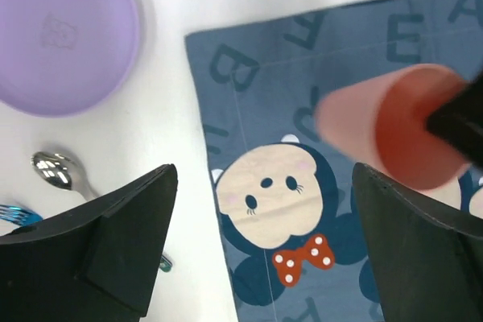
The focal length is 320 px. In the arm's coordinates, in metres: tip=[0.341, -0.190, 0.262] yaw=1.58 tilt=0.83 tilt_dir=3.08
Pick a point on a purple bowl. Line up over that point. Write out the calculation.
Purple bowl: pixel (60, 22)
Spot straight below the gripper: (253, 139)
Offset right in the image ~ -0.227 m
Offset up in the image ~ 0.141 m
Image right, in the arm's axes = (cos(yaw), sin(yaw)) = (cos(1.58), sin(1.58)) = (-0.009, 1.000)
Image up, in the arm's axes = (-sin(yaw), cos(yaw)) = (-1.000, -0.009)
Move = offset right * image right + offset up * image up = -0.227 * (-0.009, 1.000) + 0.141 * (-1.000, -0.009) = (-0.139, -0.228) m
Goal = tip + move = (0.341, -0.190) + (-0.139, -0.228) = (0.202, -0.418) m
Distance to move = sqrt((-0.139)**2 + (-0.228)**2) = 0.267 m
Lined up before moving (within 0.02 m)? 0.267 >= 0.02, so no
